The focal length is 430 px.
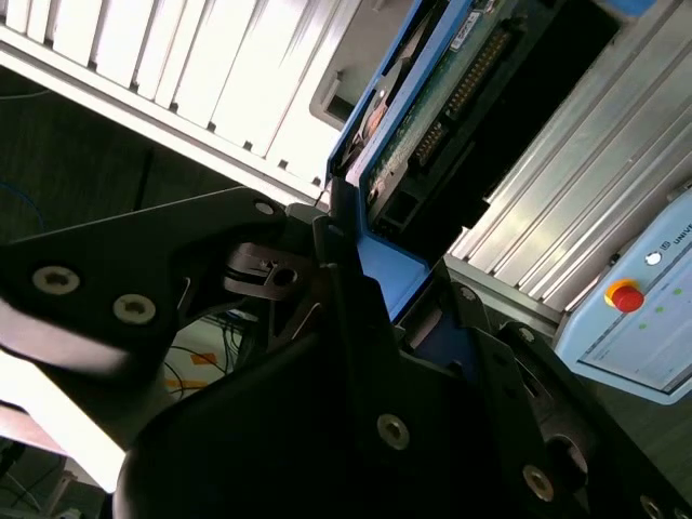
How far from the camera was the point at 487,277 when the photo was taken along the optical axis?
0.518 meters

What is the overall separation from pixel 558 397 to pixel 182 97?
1.378 ft

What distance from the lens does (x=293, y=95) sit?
0.412 metres

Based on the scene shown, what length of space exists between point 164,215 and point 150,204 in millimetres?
1421

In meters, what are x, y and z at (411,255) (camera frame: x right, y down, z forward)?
(0.020, 0.000, 0.131)

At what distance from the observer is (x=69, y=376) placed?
0.067 metres

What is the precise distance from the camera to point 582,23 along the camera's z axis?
98 millimetres

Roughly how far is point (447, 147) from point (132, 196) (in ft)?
4.730

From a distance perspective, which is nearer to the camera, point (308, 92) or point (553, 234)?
point (308, 92)

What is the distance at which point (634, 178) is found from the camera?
17.79 inches

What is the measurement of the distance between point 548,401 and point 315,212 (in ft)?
0.264

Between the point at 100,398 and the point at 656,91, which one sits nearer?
the point at 100,398

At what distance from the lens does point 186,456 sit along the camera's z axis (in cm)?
5.6

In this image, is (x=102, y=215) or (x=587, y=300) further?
(x=102, y=215)

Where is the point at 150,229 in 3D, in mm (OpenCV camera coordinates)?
(-39, -5, 85)

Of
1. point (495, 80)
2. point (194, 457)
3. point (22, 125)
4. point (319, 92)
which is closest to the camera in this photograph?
point (194, 457)

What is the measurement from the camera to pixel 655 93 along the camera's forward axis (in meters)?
0.408

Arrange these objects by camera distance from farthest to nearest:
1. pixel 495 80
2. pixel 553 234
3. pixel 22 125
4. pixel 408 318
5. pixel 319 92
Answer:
pixel 22 125 > pixel 553 234 > pixel 319 92 > pixel 408 318 > pixel 495 80

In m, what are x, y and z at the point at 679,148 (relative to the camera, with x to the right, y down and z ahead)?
(0.344, -0.112, 0.435)

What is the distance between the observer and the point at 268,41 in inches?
15.27

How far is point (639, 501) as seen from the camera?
0.081 meters

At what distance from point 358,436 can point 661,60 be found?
0.488m

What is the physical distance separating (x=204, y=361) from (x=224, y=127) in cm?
124.8
